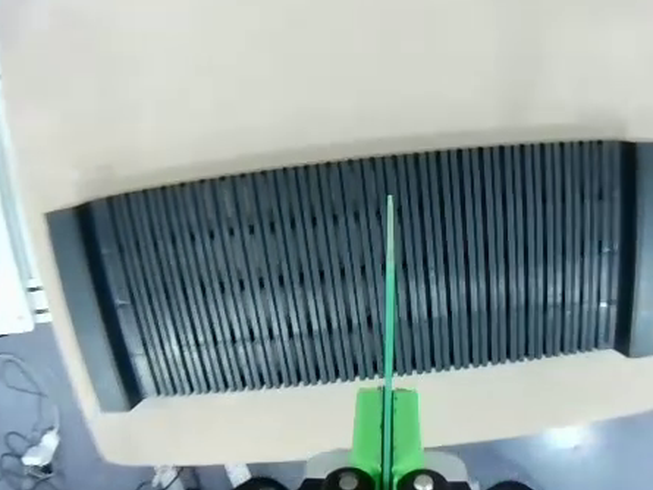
Query: depth of the rack located at (232, 279)
Give it in millimeters. No need to be exact. Write numbers in words.
Result: four hundred two millimetres
Query: What depth would a depth sensor at the camera report for pixel (490, 209) in millimeters? No need to be exact. Write numbers in words.
Result: three hundred seventy-four millimetres
Query: Between pixel (407, 195) and pixel (622, 483), which is nearer the lens?
Result: pixel (407, 195)
Query: Could you estimate how far pixel (138, 432) is from the camera in millimeters? No need to be exact. Write numbers in words.
Result: four hundred seventy-three millimetres
Query: Estimate depth: pixel (420, 295). Give it in millimeters. No need to be exact. Write numbers in words.
Result: three hundred ninety-eight millimetres
Query: Which of pixel (138, 487) and pixel (367, 132) is at the front, depth-wise?
Result: pixel (367, 132)
Query: Between pixel (420, 295) and the rack located at (232, 279), how far is it in millimeters? No need to be exact. Write numbers in words.
Result: one hundred forty-six millimetres
